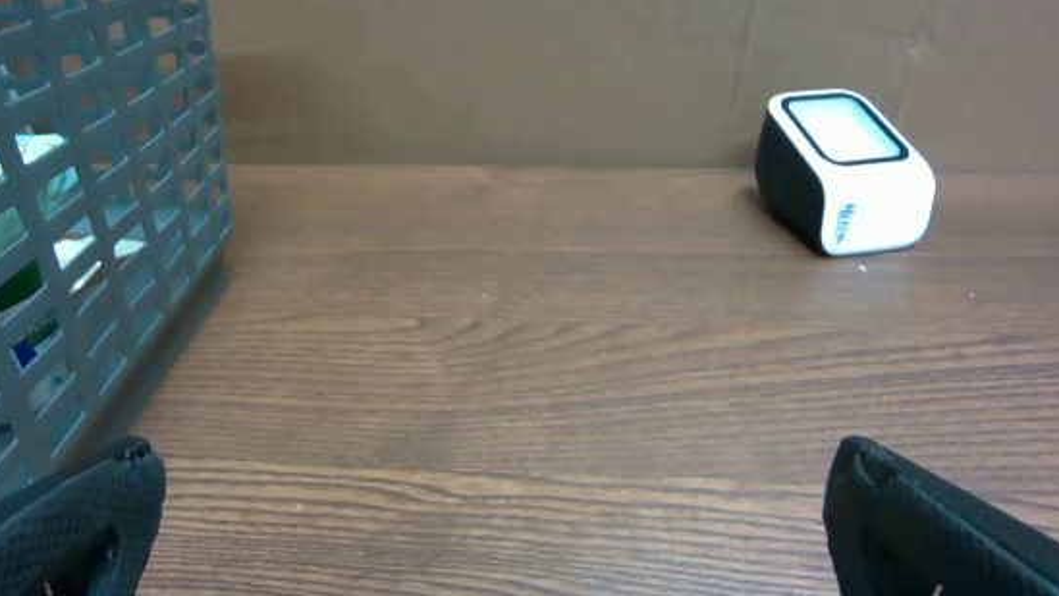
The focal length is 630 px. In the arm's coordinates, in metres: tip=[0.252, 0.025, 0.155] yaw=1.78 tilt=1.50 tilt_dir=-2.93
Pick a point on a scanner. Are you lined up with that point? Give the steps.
Scanner: at (843, 172)
Where the gripper would land if lowered straight down: below the picture
Gap right in the picture ≈ 0.253 m
Gap up in the picture ≈ 0.345 m
Picture right, in the arm's axes = (cos(yaw), sin(yaw)) = (cos(1.78), sin(1.78)) = (-0.208, 0.978)
Picture up, in the arm's axes = (-sin(yaw), cos(yaw)) = (-0.978, -0.208)
Move = gap right * picture right + gap up * picture up = 0.253 * (-0.208, 0.978) + 0.345 * (-0.978, -0.208) = (-0.390, 0.176) m
Goal = tip + move = (0.252, 0.025) + (-0.390, 0.176) = (-0.138, 0.201) m
Distance to move = sqrt((-0.390)^2 + 0.176^2) = 0.428 m
Lined up (within 0.02 m)? 0.428 >= 0.02, so no
